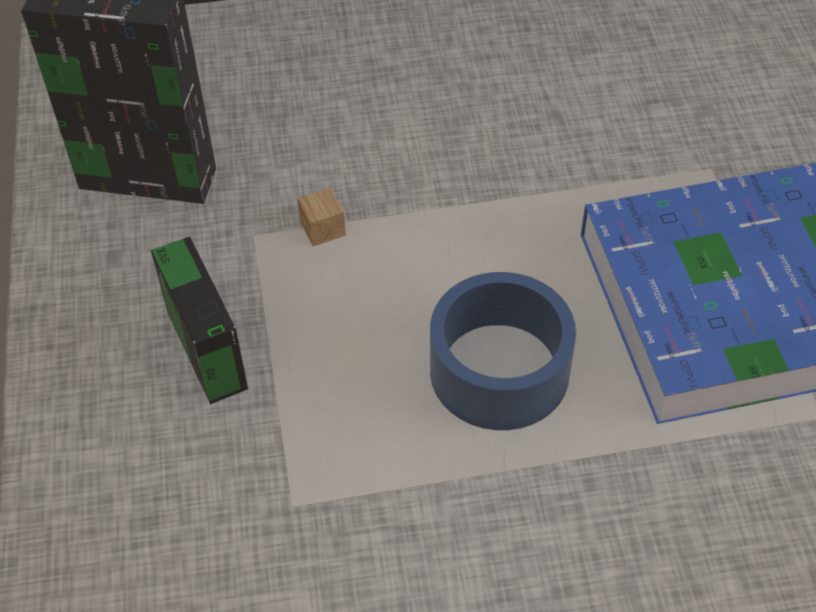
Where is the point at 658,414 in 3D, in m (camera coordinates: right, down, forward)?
(0.163, 0.071, 0.829)

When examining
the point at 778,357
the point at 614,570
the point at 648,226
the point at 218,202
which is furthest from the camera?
the point at 218,202

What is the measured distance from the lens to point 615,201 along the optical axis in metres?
0.900

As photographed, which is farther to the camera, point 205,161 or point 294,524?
point 205,161

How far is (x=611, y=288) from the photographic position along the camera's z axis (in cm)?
88.1

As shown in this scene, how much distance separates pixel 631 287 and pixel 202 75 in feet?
1.328

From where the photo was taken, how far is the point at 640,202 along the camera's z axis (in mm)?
899

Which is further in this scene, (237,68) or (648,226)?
(237,68)

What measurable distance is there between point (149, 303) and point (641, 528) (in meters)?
0.371

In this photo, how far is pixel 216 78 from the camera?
1.032m

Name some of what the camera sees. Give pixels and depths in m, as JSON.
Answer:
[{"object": "box", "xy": [125, 94], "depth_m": 0.870}]

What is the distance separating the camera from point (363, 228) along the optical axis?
3.063ft

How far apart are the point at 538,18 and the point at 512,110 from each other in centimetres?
11.4

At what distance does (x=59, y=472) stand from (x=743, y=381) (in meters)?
0.441

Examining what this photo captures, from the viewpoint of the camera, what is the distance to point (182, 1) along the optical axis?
33.03 inches

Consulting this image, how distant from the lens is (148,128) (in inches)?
35.16

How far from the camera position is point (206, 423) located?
83.5cm

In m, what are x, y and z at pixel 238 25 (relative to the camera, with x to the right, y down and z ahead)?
(-0.143, -0.236, 1.071)
